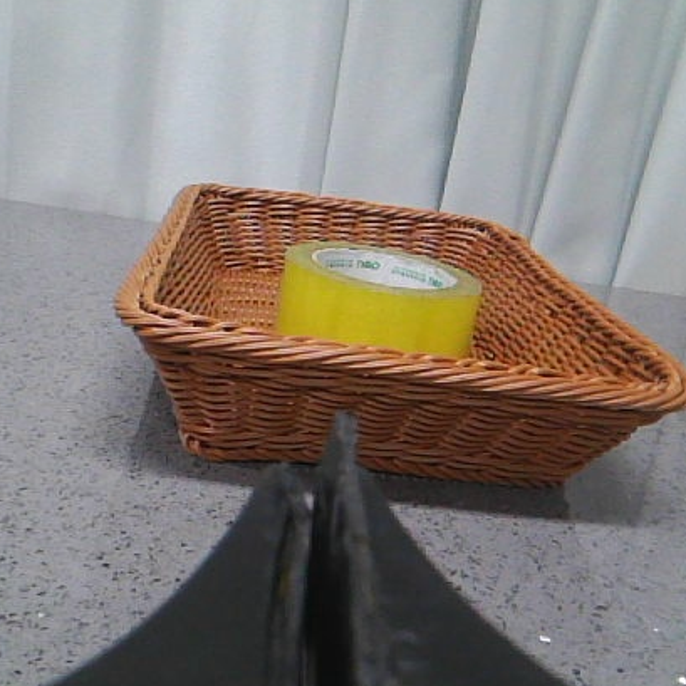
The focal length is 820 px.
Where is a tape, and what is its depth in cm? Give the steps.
Position in the image: (346, 292)
Opposite edges: (282, 283), (475, 311)
Size in the image = sqrt((475 - 282)^2 + (311 - 283)^2) = 195 px
True size: about 10.2 cm
Depth = focal length * true size / size in the image = 820 * 10.2 / 195 = 42.9 cm
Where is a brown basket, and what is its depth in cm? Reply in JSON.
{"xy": [562, 379], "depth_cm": 31.5}
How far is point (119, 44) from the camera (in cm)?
71.3
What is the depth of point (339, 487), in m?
0.106
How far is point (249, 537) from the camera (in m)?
0.096
